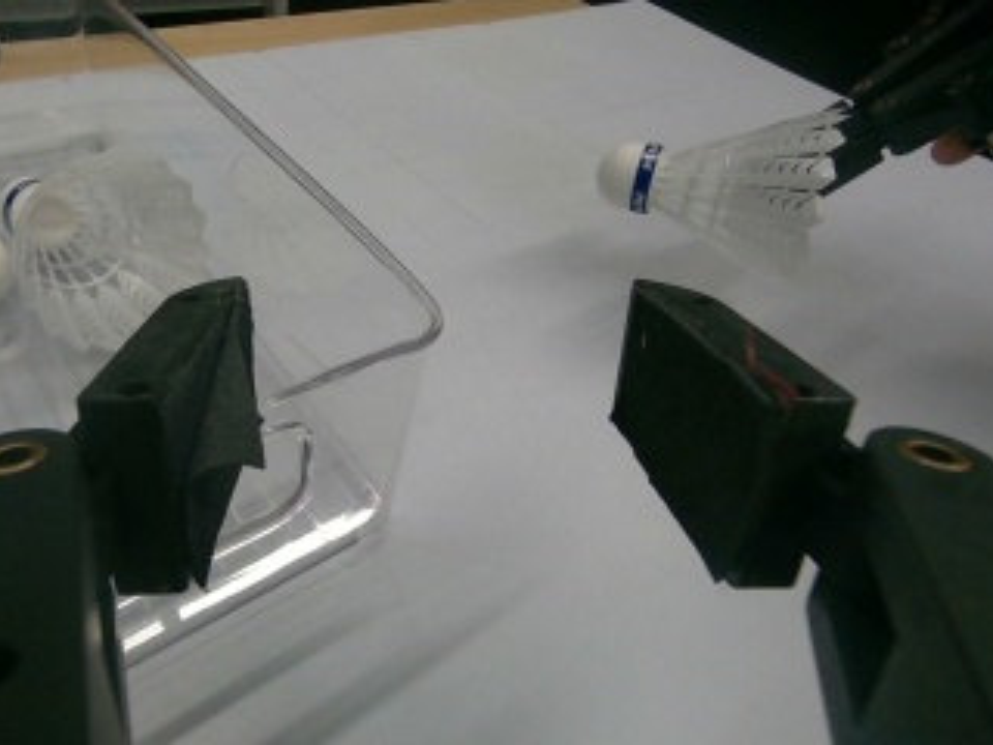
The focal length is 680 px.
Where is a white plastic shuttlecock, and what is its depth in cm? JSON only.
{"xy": [103, 221], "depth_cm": 24.4}
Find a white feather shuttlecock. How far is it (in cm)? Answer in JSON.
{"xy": [733, 187], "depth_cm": 23.0}
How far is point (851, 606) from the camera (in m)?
0.07
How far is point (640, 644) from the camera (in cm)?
18.4
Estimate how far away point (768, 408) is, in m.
0.08
